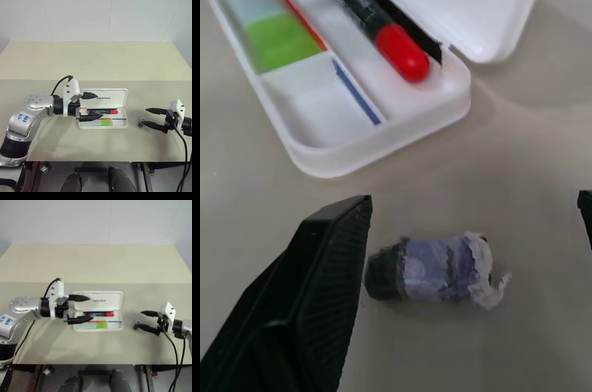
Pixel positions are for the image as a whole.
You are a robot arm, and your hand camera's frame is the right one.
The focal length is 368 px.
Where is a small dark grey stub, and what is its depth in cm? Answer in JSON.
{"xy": [429, 267], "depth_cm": 10.7}
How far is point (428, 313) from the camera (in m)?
0.12
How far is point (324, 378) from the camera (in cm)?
6.7
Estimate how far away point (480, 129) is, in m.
0.16
